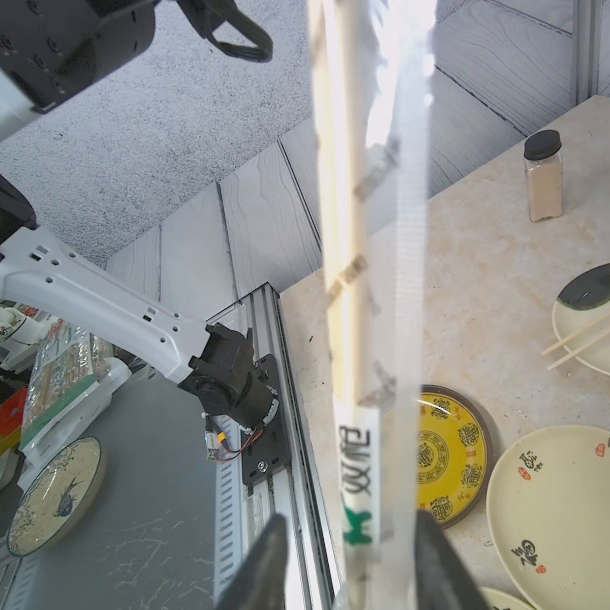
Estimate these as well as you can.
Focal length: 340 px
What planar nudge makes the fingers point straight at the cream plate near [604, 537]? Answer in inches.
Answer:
7.9in to the right / 6.9in down
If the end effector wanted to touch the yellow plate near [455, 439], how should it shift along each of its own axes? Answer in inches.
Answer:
4.2in to the right / 7.0in down / 8.5in forward
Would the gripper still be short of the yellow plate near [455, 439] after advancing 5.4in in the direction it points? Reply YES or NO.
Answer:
YES
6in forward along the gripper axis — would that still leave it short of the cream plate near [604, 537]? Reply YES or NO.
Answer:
NO
